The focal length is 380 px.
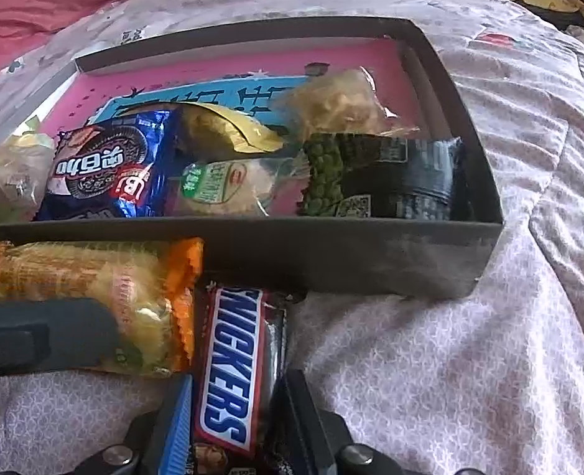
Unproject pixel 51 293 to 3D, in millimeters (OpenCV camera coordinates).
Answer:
(-80, 17, 108)

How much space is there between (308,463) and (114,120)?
6.43 inches

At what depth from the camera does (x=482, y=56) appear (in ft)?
0.89

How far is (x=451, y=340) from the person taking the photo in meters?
0.12

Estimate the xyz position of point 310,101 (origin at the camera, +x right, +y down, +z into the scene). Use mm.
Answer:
(10, -66, 176)

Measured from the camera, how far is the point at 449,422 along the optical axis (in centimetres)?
10.2

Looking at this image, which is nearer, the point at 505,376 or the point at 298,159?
the point at 505,376

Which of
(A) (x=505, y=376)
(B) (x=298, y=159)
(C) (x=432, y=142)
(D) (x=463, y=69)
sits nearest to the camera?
(A) (x=505, y=376)

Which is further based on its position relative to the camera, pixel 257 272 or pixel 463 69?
pixel 463 69

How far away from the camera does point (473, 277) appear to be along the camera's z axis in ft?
0.41

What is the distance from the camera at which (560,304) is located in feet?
0.42

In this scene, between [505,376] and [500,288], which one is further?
[500,288]

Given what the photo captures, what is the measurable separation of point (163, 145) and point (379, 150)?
9.3 cm

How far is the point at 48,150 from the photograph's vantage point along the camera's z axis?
174 millimetres

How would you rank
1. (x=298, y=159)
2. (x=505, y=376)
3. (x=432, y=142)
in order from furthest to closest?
1. (x=298, y=159)
2. (x=432, y=142)
3. (x=505, y=376)

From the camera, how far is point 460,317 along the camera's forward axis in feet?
0.42

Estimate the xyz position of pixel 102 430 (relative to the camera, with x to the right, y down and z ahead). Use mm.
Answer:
(-65, 66, 108)

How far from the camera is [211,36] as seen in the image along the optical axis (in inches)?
11.22

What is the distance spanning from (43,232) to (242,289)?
8.6 centimetres

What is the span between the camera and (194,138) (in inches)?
6.54

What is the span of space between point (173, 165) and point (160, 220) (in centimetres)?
4.8

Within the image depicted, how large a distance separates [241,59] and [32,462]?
298 mm

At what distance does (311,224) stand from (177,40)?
0.26 m
